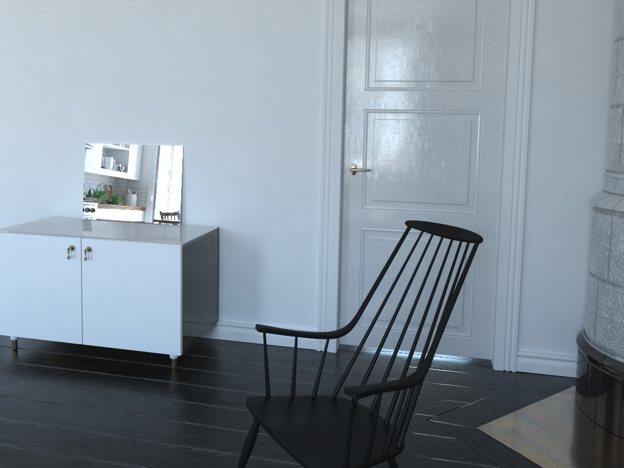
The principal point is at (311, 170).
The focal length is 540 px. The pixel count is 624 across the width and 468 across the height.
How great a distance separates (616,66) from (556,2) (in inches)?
22.3

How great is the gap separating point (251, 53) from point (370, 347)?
196 centimetres

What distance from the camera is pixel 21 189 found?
3.71 meters

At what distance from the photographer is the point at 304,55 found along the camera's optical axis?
323 centimetres

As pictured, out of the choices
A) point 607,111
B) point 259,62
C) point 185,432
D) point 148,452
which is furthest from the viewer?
point 259,62

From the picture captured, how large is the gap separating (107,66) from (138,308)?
1.58m

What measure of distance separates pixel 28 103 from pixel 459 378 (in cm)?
325

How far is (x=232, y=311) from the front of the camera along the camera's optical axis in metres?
3.45

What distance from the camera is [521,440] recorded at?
2388 mm

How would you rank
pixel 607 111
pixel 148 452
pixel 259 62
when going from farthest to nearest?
pixel 259 62 → pixel 607 111 → pixel 148 452

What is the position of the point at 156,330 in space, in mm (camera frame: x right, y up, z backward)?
(-850, -880, -2942)

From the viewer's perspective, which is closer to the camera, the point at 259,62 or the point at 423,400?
the point at 423,400

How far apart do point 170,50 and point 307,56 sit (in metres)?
0.89

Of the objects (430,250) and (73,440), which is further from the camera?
(430,250)

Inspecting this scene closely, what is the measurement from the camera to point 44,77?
3.61 metres

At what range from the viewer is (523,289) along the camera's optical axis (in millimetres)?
3063

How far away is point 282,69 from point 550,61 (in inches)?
60.0

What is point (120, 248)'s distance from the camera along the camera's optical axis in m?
2.95

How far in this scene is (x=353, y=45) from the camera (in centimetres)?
322

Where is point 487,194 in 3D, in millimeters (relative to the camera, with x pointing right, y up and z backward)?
(1021, -140, -3117)

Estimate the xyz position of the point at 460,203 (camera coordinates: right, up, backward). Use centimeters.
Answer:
(87, -20, -315)

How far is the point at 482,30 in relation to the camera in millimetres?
3064
